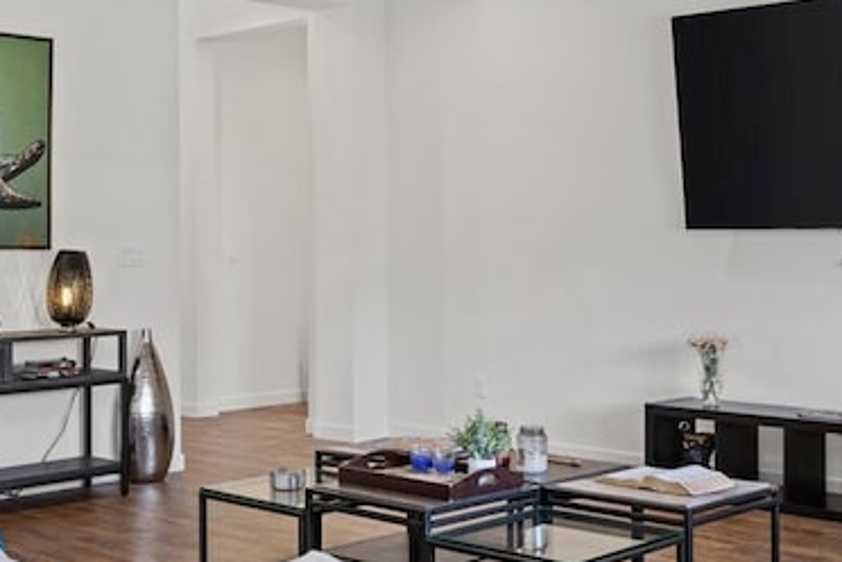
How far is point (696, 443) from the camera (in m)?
5.660
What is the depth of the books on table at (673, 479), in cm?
361.3
